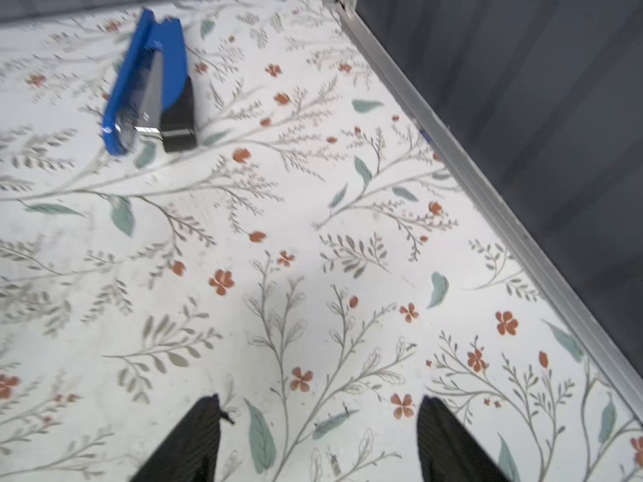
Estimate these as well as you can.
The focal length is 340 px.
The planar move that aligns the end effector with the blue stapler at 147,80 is 5.8in left and 2.5in up.
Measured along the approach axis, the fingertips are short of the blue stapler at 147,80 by 9.2in.
